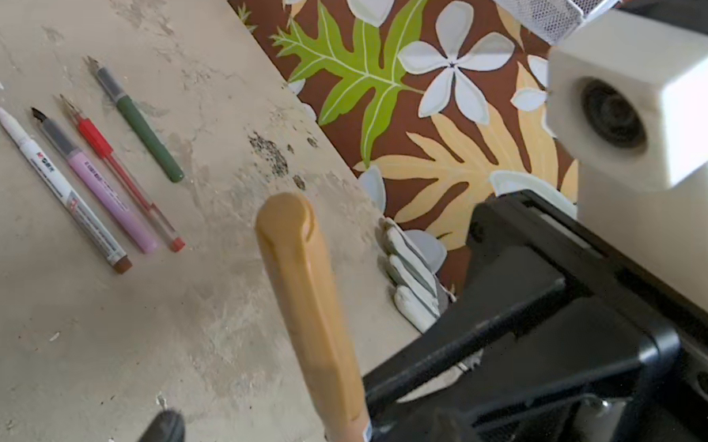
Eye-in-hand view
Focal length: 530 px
### Looking at this photo, what's the depth of the surface at 407,431?
14.5 centimeters

### Camera-to-surface at 376,153 range?
76.7 centimeters

### Could you estimate how far the surface at 423,122 is from the camera?
72.9 centimeters

### camera-to-surface at 424,417 minus camera-to-surface at 625,49?
2.6 centimeters

### Between the surface at 143,315 and the surface at 291,406, which is nearer the lens?
The surface at 143,315

### How distant is the surface at 625,49 from the surface at 407,431?
10.0 centimeters

### How distant is the surface at 376,153 from the surface at 291,406?
43.6 centimeters

